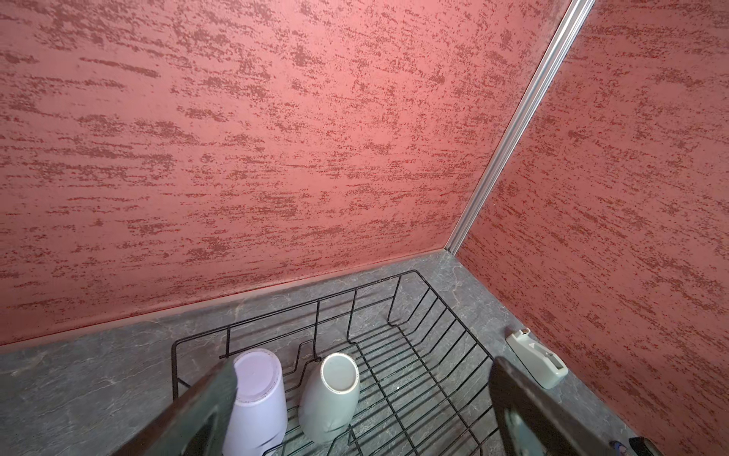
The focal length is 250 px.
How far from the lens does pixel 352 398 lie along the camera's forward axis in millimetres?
330

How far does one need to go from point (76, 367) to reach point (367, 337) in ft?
1.53

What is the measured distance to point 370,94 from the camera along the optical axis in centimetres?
45.3

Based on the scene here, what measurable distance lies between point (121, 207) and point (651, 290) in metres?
1.00

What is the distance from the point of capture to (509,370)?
0.277ft

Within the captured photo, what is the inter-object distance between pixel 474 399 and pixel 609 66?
741 millimetres

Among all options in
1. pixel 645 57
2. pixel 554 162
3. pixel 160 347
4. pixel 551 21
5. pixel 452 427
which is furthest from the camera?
pixel 554 162

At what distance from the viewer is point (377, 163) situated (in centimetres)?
55.3

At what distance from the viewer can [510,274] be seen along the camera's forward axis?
2.620 ft

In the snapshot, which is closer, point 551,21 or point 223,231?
point 223,231

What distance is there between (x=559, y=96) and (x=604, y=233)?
34.0 cm

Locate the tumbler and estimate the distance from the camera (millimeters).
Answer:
(255, 394), 272 millimeters

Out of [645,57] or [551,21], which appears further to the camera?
[551,21]

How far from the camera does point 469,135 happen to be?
66.1 cm

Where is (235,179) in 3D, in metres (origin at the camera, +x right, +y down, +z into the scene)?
(-0.206, -0.071, 0.419)

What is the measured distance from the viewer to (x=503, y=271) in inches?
32.07

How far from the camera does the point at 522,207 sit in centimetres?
75.2

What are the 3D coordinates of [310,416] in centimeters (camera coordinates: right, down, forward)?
(-6.8, 23.8, 34.2)
